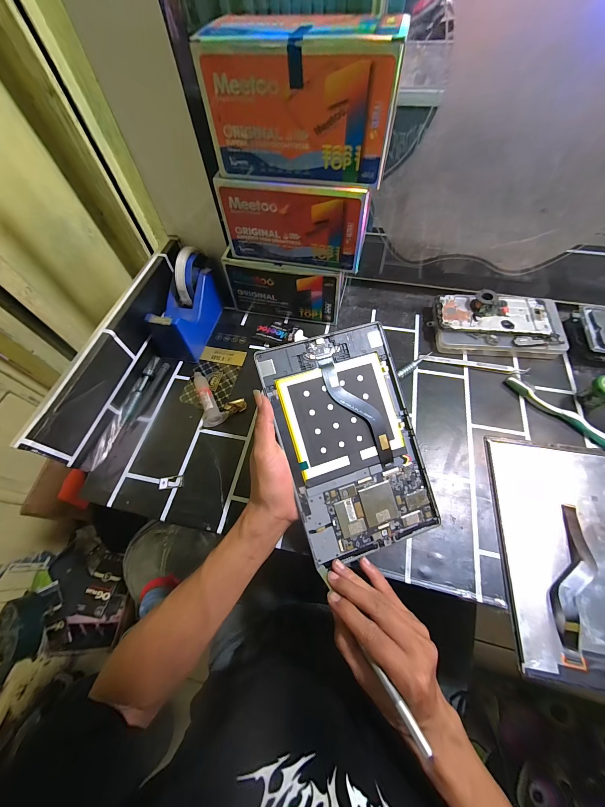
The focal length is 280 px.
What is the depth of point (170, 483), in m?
0.349
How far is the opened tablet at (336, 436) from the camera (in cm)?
30.8
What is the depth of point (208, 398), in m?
0.390
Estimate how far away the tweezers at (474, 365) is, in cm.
41.4
